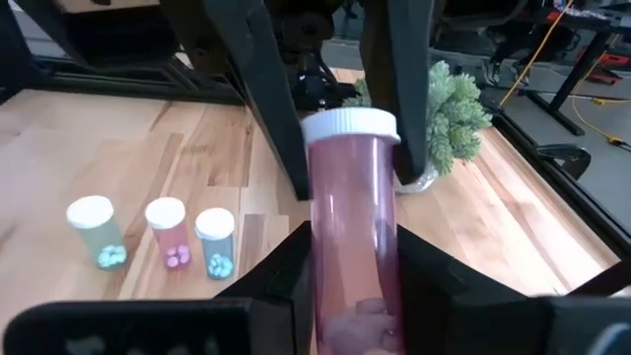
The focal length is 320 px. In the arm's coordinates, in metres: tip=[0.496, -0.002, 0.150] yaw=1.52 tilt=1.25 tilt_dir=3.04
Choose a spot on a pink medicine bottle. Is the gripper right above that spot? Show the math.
Pink medicine bottle: pixel (352, 227)
Going straight down, the gripper lands at: (353, 232)
Error right in the image ≈ -0.006 m
Error up in the image ≈ -0.016 m
Image right, in the arm's axes = (cos(yaw), sin(yaw)) = (cos(1.52), sin(1.52)) = (0.051, 0.999)
Image up, in the arm's axes = (-sin(yaw), cos(yaw)) = (-0.999, 0.051)
Move = error right · image right + error up · image up = -0.006 · (0.051, 0.999) + (-0.016) · (-0.999, 0.051) = (0.016, -0.007) m
Goal = tip + move = (0.496, -0.002) + (0.016, -0.007) = (0.512, -0.009) m
Length of the move = √(0.016² + (-0.007)²) = 0.017 m
Lined up (within 0.02 m)? 0.017 < 0.02, so yes
